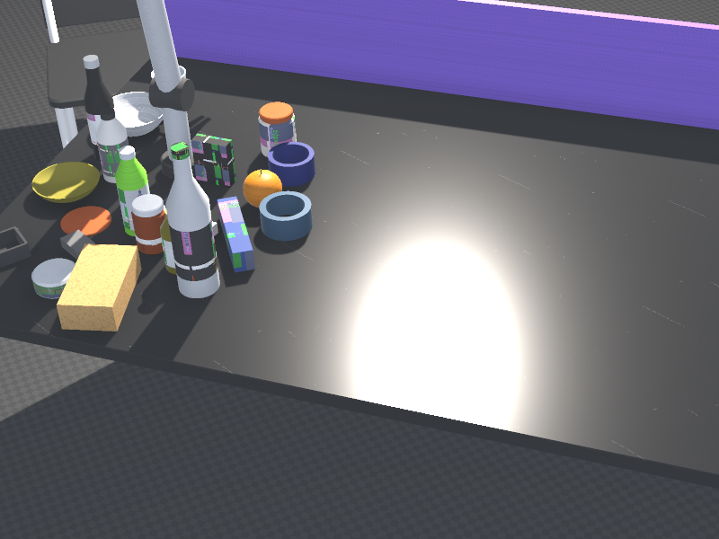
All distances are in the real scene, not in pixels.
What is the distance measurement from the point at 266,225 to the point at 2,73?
2774mm

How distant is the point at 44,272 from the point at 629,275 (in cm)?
107.4

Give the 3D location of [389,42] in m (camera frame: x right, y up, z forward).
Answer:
(0.068, 0.512, 2.765)

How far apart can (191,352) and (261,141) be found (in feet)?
2.060

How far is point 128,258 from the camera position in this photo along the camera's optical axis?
2.245 metres

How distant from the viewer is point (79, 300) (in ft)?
7.059

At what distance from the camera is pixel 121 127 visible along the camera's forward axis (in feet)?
8.192

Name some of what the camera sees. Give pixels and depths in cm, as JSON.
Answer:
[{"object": "box", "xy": [235, 234], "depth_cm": 231.1}, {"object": "bowl", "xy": [137, 113], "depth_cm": 275.0}]

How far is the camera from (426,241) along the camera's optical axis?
235.1 cm

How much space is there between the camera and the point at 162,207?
7.543ft

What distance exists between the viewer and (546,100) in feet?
8.939

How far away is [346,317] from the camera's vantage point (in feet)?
7.149

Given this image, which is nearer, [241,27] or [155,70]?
[155,70]

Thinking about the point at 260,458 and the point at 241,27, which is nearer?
the point at 241,27

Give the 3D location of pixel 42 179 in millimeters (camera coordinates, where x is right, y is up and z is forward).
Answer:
(-653, 186, 2529)

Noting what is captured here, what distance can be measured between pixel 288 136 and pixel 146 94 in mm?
391

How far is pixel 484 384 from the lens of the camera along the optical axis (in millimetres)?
2030

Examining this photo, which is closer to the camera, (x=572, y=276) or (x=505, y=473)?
(x=572, y=276)
